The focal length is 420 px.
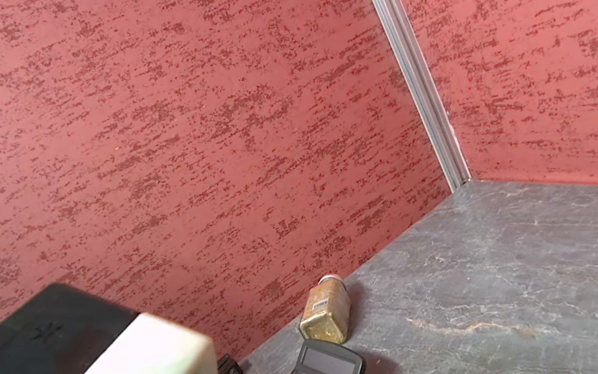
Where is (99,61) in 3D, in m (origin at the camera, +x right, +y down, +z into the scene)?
(-0.254, -0.151, 0.663)

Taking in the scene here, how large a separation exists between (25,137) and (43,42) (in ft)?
0.38

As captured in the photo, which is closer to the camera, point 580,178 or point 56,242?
point 580,178

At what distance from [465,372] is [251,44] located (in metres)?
0.56

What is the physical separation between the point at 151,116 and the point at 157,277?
22.2 cm

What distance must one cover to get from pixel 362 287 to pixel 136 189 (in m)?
0.35

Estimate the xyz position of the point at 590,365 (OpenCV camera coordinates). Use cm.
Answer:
(23.7, 13.6, 28.6)

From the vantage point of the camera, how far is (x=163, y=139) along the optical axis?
2.247 ft

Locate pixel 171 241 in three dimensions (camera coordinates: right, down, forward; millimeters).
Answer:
(-183, 81, 688)

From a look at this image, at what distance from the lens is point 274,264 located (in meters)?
0.73

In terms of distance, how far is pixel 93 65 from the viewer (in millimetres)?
661

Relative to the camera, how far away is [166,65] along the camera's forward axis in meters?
0.68

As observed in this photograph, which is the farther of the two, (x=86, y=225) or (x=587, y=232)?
(x=86, y=225)

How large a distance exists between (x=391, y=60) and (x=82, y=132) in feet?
1.63

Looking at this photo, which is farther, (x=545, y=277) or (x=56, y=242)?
(x=56, y=242)

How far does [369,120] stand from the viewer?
0.78m

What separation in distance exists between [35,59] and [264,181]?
314mm

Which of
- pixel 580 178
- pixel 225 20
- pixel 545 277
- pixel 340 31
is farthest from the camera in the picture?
pixel 340 31

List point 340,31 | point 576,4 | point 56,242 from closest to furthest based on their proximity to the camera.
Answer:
point 576,4
point 56,242
point 340,31

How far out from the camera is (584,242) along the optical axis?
419 millimetres

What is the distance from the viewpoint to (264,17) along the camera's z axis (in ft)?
2.37

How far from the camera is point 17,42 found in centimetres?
63.9

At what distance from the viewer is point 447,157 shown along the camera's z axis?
0.81 metres
